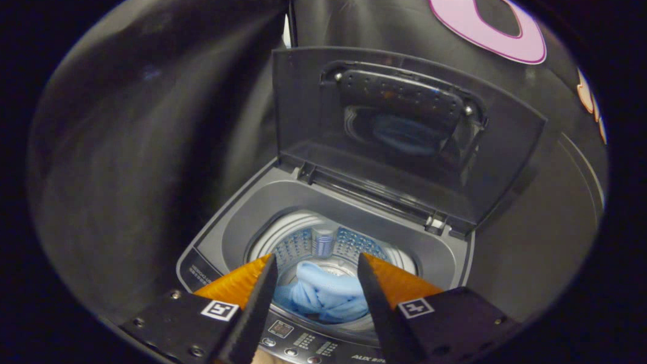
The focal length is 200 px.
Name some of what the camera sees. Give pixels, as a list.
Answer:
- washing machine [317, 238]
- blue clothes [323, 296]

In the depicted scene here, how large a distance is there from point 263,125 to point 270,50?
201 mm

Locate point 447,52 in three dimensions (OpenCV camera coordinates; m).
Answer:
(0.232, -0.275, 0.236)

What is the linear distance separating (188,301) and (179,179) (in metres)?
0.312

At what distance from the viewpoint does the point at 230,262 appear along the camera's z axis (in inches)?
9.11

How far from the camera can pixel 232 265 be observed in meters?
0.229

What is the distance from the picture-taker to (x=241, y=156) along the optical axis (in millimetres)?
411

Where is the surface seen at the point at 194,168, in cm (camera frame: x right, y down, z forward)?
(-24.1, -2.7, 31.8)

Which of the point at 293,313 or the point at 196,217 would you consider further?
the point at 196,217

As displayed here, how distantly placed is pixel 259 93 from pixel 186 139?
190mm

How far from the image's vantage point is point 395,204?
0.290 m

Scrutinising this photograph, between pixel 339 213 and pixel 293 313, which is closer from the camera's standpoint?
pixel 293 313

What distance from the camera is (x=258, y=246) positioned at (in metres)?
0.260

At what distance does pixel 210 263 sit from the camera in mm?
229

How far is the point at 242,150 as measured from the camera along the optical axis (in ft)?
1.351

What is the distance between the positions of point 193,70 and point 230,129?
0.544 feet

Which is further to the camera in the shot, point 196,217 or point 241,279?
point 196,217

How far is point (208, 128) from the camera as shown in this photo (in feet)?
1.017
